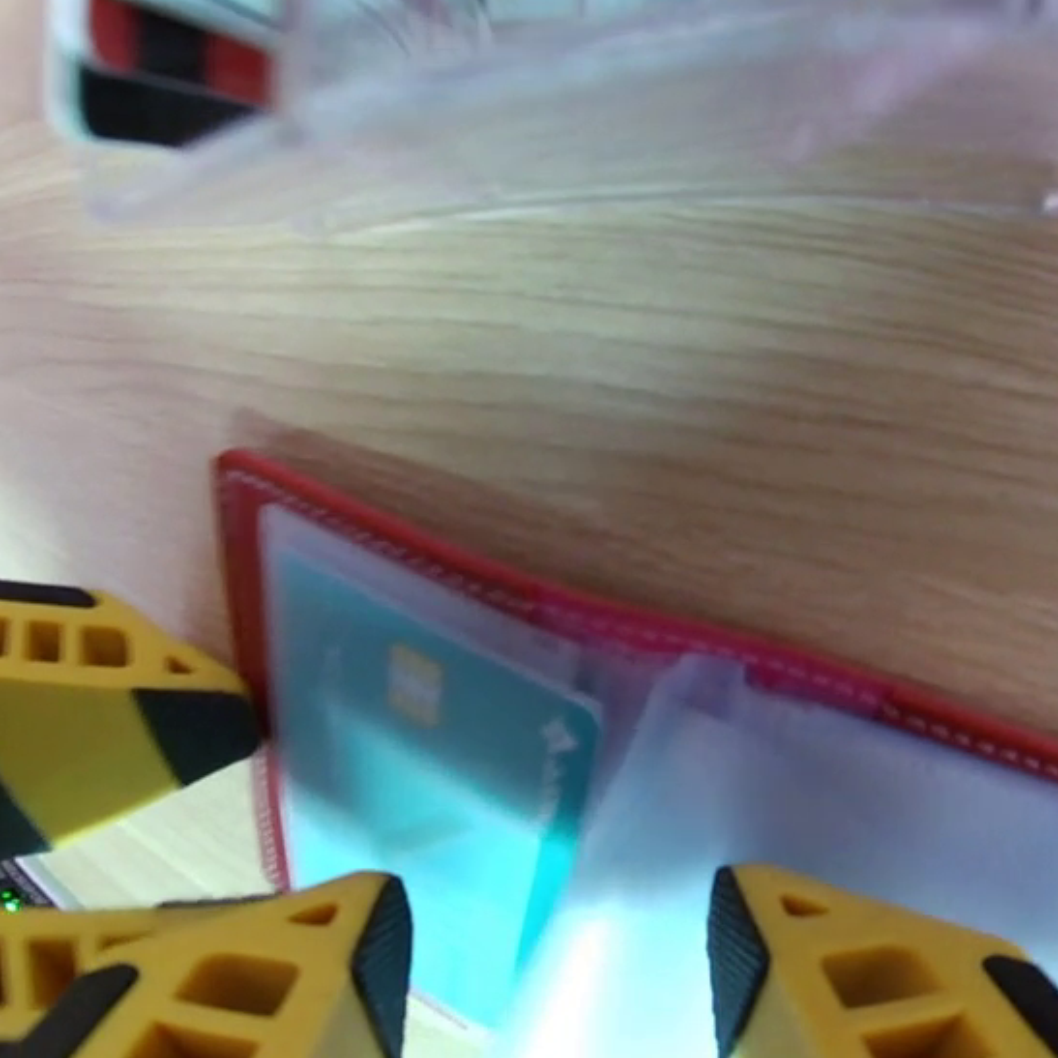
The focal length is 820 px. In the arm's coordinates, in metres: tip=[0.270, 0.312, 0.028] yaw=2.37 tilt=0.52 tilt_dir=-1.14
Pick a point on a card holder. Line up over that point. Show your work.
Card holder: at (896, 793)
Spot straight below the gripper: (612, 845)
Offset right in the picture ≈ 0.034 m
Offset up in the picture ≈ 0.017 m
Picture right, in the arm's axes = (cos(yaw), sin(yaw)) = (cos(2.37), sin(2.37)) = (-0.717, 0.697)
Picture up, in the arm's axes = (-sin(yaw), cos(yaw)) = (-0.697, -0.717)
Move = offset right × picture right + offset up × picture up = 0.034 × (-0.717, 0.697) + 0.017 × (-0.697, -0.717) = (-0.036, 0.012) m
New position = tip + move = (0.270, 0.312) + (-0.036, 0.012) = (0.234, 0.324) m
Distance to move = √((-0.036)² + 0.012²) = 0.038 m
Already lined up (within 0.02 m)? 0.038 ≥ 0.02, so no
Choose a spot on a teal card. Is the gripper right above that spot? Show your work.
Teal card: at (438, 761)
Spot straight below the gripper: (612, 845)
Offset right in the picture ≈ -0.028 m
Offset up in the picture ≈ 0.005 m
Picture right, in the arm's axes = (cos(yaw), sin(yaw)) = (cos(2.37), sin(2.37)) = (-0.717, 0.697)
Picture up, in the arm's axes = (-sin(yaw), cos(yaw)) = (-0.697, -0.717)
Move = offset right × picture right + offset up × picture up = -0.028 × (-0.717, 0.697) + 0.005 × (-0.697, -0.717) = (0.017, -0.023) m
New position = tip + move = (0.270, 0.312) + (0.017, -0.023) = (0.287, 0.289) m
Distance to move = √(0.017² + (-0.023)²) = 0.029 m
Lined up (within 0.02 m)? 0.029 ≥ 0.02, so no
